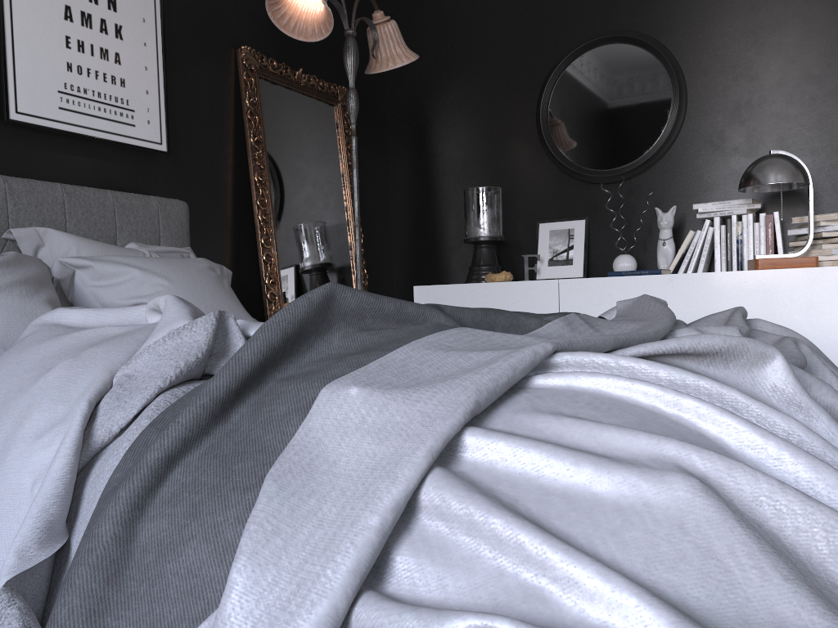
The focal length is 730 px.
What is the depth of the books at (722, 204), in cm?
399.3
